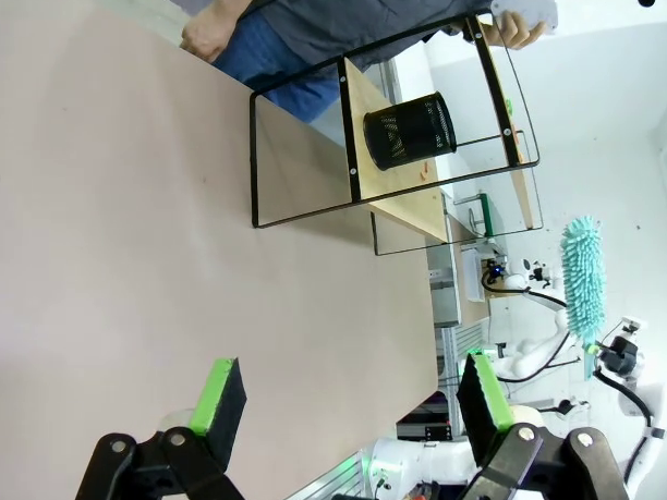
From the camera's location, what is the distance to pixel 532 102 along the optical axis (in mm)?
2849

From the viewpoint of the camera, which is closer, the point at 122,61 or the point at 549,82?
the point at 122,61

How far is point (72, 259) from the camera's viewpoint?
0.30m

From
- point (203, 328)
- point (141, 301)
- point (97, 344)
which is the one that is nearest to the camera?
point (97, 344)

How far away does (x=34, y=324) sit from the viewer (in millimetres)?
253

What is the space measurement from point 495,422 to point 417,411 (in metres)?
2.27

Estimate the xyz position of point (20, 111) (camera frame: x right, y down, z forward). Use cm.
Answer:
(-27.6, -12.3, 25.4)

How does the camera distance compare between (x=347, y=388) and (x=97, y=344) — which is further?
(x=347, y=388)

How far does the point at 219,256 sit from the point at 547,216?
361.4 cm

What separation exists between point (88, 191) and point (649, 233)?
397.0cm

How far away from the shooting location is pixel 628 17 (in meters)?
1.77

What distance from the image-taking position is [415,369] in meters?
0.97

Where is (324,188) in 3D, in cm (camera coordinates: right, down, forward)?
(-1.7, -11.0, 70.5)

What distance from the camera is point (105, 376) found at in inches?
11.96

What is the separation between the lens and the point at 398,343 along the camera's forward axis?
0.90 metres

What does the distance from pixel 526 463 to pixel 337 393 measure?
0.59 m

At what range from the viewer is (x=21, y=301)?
247 millimetres

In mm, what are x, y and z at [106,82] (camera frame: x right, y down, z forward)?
(-238, -177, 340)

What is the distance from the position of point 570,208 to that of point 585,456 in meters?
3.85

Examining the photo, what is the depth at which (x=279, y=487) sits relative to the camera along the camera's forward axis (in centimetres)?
46.9

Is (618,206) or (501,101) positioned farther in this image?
(618,206)

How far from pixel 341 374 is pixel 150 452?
0.60 metres

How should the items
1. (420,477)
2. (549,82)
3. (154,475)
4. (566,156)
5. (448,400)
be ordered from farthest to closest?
(566,156) → (549,82) → (448,400) → (420,477) → (154,475)
